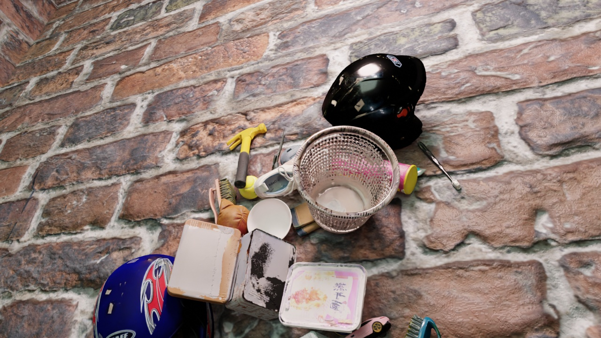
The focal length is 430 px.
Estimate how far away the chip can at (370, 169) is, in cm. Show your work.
Edge pixels: (332, 162), (412, 192)
True span parallel to the image plane ≈ 21.6 cm
Apparent span = sqrt((412 - 332)^2 + (192 - 162)^2) = 85 px
Distance from the camera = focal length * true span / apparent span = 430 * 21.6 / 85 = 109.3 cm
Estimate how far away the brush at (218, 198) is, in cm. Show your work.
Edge pixels: (226, 178), (216, 224)
True span parallel to the image plane ≈ 13.2 cm
Apparent span = sqrt((226 - 216)^2 + (224 - 178)^2) = 47 px
Distance from the camera = focal length * true span / apparent span = 430 * 13.2 / 47 = 120.8 cm
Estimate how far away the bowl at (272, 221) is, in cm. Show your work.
Edge pixels: (247, 219), (292, 219)
True span parallel to the image plane ≈ 11.4 cm
Apparent span = 292 - 247 = 45 px
Distance from the camera = focal length * true span / apparent span = 430 * 11.4 / 45 = 108.9 cm
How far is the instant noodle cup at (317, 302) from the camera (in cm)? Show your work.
Edge pixels: (281, 299), (364, 299)
True span parallel to the image plane ≈ 16.9 cm
Apparent span = 364 - 281 = 83 px
Distance from the camera = focal length * true span / apparent span = 430 * 16.9 / 83 = 87.6 cm
